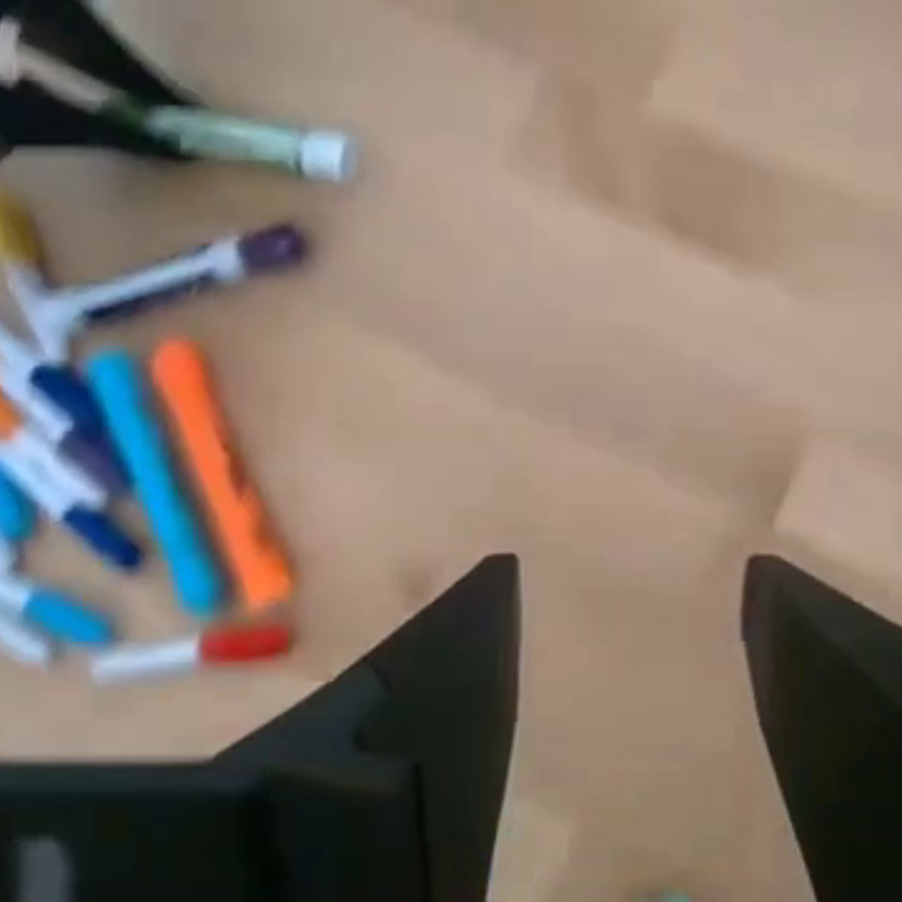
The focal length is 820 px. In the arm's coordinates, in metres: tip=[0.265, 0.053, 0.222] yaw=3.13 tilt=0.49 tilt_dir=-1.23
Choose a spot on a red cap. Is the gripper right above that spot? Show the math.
Red cap: at (231, 642)
Going straight down, the gripper lands at: (700, 549)
Offset right in the image ≈ -0.191 m
Offset up in the image ≈ -0.039 m
Image right, in the arm's axes = (cos(yaw), sin(yaw)) = (cos(3.13), sin(3.13)) = (-1.000, 0.012)
Image up, in the arm's axes = (-sin(yaw), cos(yaw)) = (-0.012, -1.000)
Move = offset right × image right + offset up × image up = -0.191 × (-1.000, 0.012) + (-0.039) × (-0.012, -1.000) = (0.191, 0.037) m
New position = tip + move = (0.265, 0.053) + (0.191, 0.037) = (0.456, 0.090) m
Distance to move = √(0.191² + 0.037²) = 0.195 m
Lined up (within 0.02 m)? 0.195 ≥ 0.02, so no
